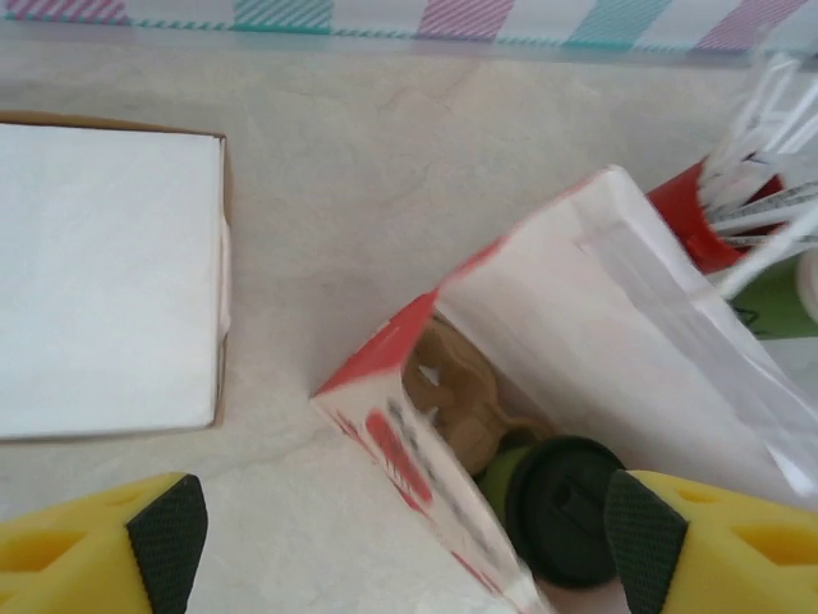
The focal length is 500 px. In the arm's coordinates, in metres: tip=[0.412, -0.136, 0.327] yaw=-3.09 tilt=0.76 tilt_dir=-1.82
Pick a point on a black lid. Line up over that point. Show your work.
Black lid: pixel (557, 489)
Spot straight below the gripper: (294, 457)
Offset right in the image ≈ 0.145 m
Offset up in the image ≈ -0.018 m
Image right, in the arm's axes = (cos(yaw), sin(yaw)) = (cos(-3.09), sin(-3.09)) = (-0.999, -0.052)
Image up, in the arm's axes = (-sin(yaw), cos(yaw)) = (0.052, -0.999)
Move = offset right * image right + offset up * image up = 0.145 * (-0.999, -0.052) + (-0.018) * (0.052, -0.999) = (-0.146, 0.010) m
Target = tip + move = (0.412, -0.136) + (-0.146, 0.010) = (0.266, -0.126) m
Length of the move = sqrt((-0.146)^2 + 0.010^2) = 0.146 m
Lined up already (within 0.02 m)? 0.146 >= 0.02, so no
